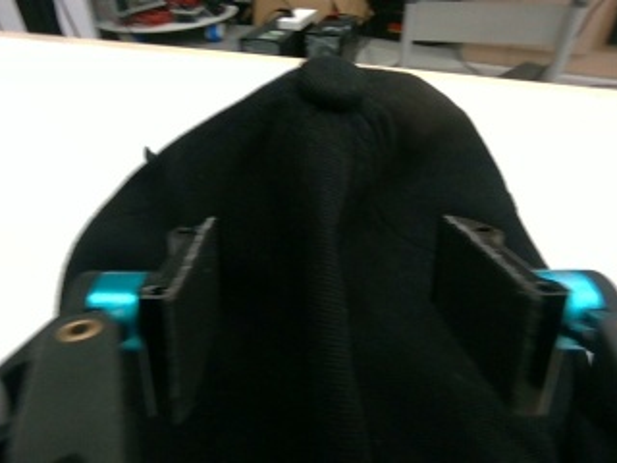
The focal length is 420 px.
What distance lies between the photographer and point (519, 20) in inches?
65.21

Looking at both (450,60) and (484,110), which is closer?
(484,110)

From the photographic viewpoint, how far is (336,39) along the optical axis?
165.8 cm

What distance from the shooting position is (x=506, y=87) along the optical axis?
38.5 centimetres

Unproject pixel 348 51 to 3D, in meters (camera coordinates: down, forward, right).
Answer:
(-0.748, 1.743, 0.162)

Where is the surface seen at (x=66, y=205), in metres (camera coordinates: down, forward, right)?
(-0.016, 0.241, -0.144)

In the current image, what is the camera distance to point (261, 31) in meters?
1.581

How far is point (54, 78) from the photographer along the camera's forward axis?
410 mm

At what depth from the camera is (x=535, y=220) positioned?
0.234 m

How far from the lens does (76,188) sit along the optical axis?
25.6 cm

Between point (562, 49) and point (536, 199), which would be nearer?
point (536, 199)

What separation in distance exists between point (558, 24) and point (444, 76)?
5.351 feet

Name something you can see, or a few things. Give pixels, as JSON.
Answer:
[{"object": "cap", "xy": [330, 222]}]

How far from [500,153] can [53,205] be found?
28.9cm

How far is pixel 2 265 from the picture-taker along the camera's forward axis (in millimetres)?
202

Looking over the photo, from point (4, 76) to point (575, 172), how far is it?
0.523 metres

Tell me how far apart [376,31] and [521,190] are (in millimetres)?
2742

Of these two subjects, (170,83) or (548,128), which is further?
(170,83)
